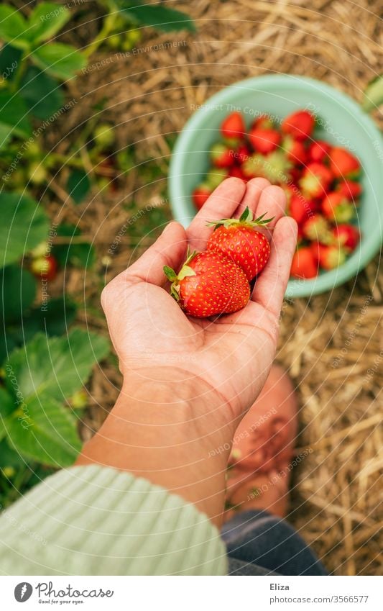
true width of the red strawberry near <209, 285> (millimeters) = 39
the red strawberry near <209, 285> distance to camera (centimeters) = 47.0
